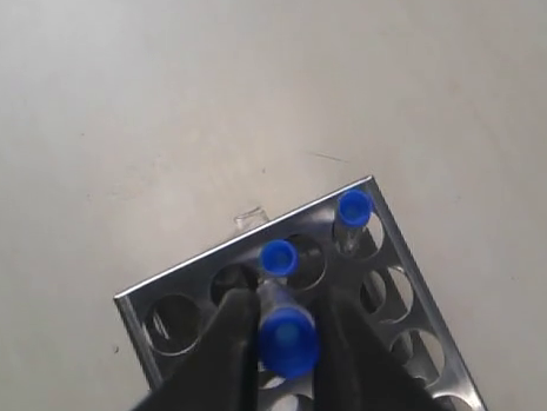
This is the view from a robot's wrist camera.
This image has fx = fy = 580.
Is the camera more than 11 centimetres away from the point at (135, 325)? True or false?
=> true
